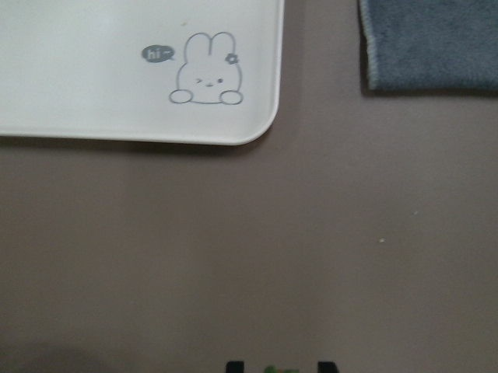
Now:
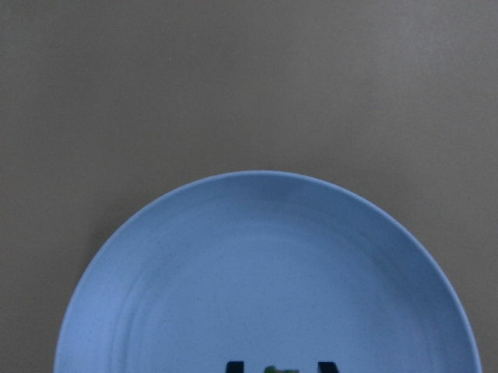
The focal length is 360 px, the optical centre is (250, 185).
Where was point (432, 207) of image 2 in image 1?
out of view
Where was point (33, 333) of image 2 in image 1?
out of view
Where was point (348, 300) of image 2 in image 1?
out of view
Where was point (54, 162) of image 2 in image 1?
out of view
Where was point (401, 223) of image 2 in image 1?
out of view
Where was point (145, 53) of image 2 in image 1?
out of view
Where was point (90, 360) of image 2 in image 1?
out of view
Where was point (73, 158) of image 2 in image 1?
out of view
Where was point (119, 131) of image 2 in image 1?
out of view
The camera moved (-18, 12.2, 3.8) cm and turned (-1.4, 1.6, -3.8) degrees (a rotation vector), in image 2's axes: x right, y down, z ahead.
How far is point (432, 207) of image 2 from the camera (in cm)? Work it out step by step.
In image 1: out of view, so can't triangulate
Estimated depth ≈ 21.9 cm
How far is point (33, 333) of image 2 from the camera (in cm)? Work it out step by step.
In image 1: out of view, so can't triangulate
Estimated depth ≈ 22.8 cm
